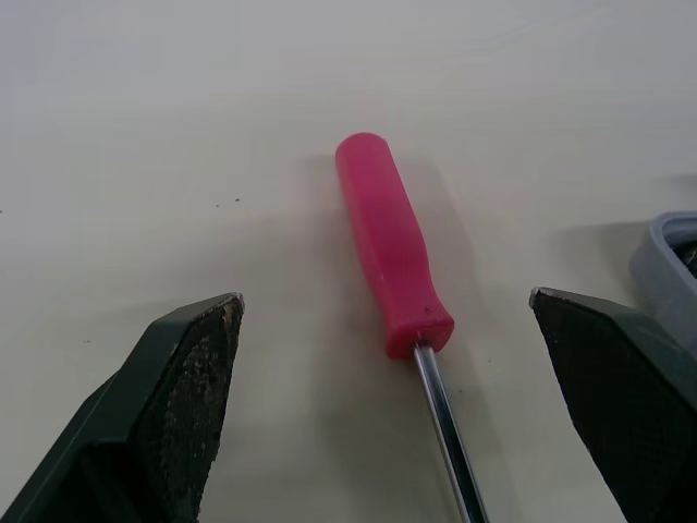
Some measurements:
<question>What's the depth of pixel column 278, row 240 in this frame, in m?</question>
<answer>About 0.147 metres</answer>
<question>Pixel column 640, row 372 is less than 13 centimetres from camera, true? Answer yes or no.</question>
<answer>Yes</answer>
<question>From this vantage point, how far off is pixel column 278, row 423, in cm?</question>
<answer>About 10.6 centimetres</answer>
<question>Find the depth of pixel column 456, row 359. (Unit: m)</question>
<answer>About 0.121 metres</answer>
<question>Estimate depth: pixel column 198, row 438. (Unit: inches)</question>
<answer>About 2.8 inches</answer>
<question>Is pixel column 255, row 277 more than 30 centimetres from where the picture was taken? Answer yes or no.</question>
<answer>No</answer>
